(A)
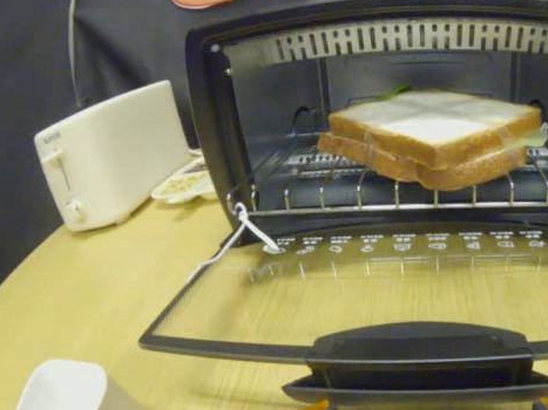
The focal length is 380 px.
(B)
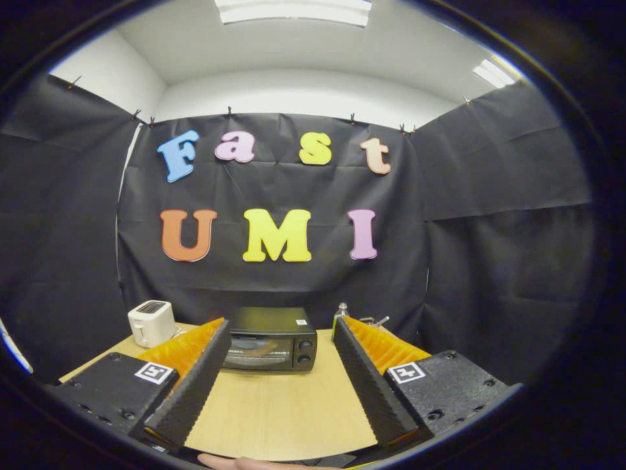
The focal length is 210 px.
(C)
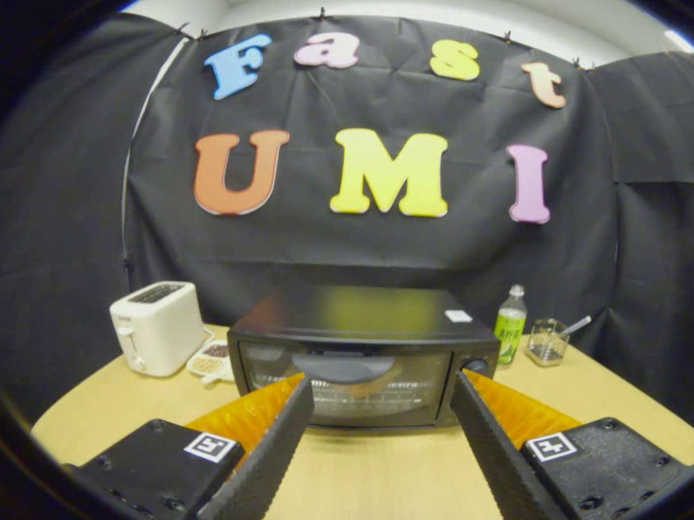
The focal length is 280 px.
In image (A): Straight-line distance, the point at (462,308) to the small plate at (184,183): 0.371 m.
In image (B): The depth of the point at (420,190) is 1.233 m.
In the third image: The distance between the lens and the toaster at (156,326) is 0.431 m.
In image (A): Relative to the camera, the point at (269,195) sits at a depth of 0.301 m.
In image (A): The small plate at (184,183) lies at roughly 0.468 m from the camera.
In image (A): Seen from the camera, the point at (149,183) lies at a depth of 0.501 m.
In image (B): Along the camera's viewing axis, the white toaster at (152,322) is 0.511 m out.
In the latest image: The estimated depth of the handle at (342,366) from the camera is 0.287 m.
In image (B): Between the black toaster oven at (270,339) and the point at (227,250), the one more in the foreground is the black toaster oven at (270,339).
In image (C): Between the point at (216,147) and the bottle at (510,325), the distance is 1.054 m.
